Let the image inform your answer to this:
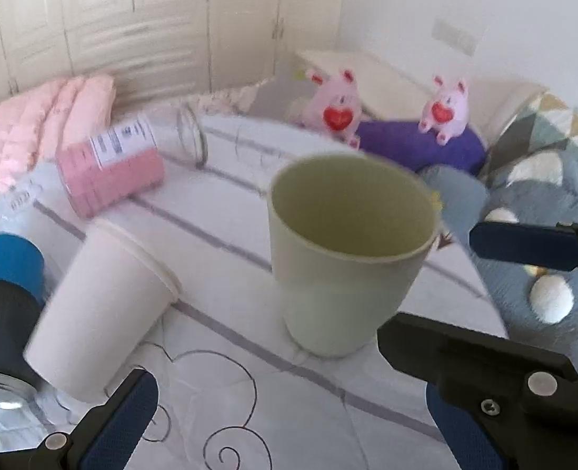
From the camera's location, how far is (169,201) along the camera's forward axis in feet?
0.906

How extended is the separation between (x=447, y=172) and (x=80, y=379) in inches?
29.01

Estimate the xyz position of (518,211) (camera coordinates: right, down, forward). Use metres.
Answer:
(0.475, -0.065, 0.553)

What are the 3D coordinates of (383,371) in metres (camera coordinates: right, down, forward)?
(0.060, 0.084, 0.184)

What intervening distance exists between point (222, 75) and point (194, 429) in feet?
6.381

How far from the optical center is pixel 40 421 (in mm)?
136

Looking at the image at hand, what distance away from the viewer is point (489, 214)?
23.46 inches

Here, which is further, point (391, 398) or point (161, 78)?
point (161, 78)

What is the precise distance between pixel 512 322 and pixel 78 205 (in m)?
0.723

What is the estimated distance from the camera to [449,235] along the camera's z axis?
277mm

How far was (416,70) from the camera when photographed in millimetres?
1259

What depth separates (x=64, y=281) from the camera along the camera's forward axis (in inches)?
5.87

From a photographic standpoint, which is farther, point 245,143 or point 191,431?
point 245,143

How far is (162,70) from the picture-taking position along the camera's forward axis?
158.1 centimetres

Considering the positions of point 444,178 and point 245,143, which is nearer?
point 245,143

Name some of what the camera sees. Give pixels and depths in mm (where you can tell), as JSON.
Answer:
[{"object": "pink label", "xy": [123, 164], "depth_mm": 241}, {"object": "white paper cup", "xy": [102, 316], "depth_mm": 147}, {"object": "pale green cup", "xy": [345, 253]}, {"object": "round table", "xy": [245, 459], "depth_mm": 143}]

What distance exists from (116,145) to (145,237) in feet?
0.272

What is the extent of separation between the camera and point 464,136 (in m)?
0.711
